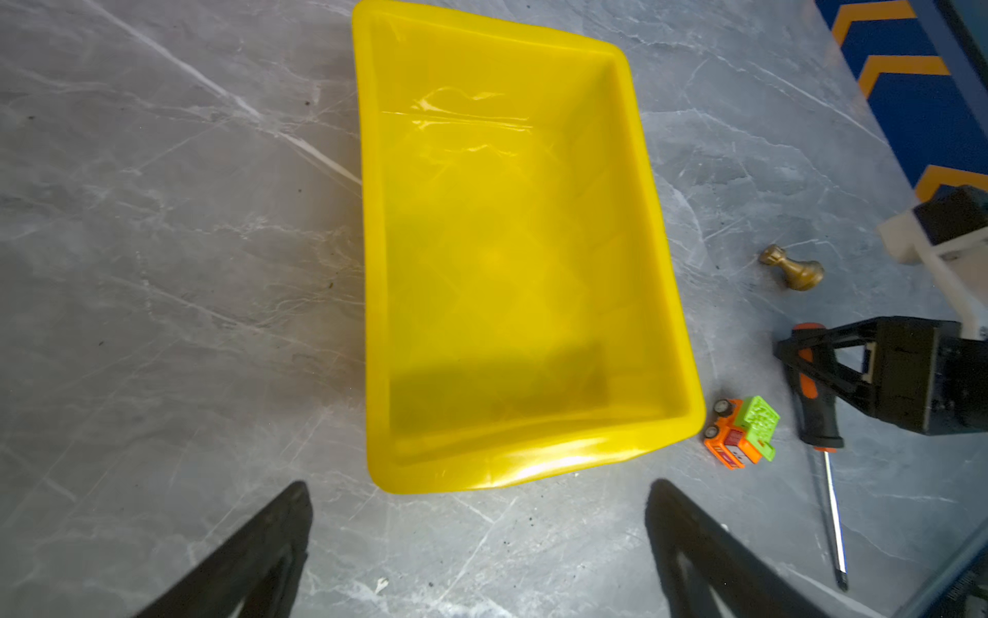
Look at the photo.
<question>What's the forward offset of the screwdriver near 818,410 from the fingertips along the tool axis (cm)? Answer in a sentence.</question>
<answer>Measured along the approach axis, the fingertips are short of the screwdriver near 818,410 by 15.6 cm.</answer>
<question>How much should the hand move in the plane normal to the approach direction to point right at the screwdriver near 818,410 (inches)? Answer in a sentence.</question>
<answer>The in-plane displacement from the gripper axis to the screwdriver near 818,410 amounts to 11.1 in right and 4.6 in down.</answer>
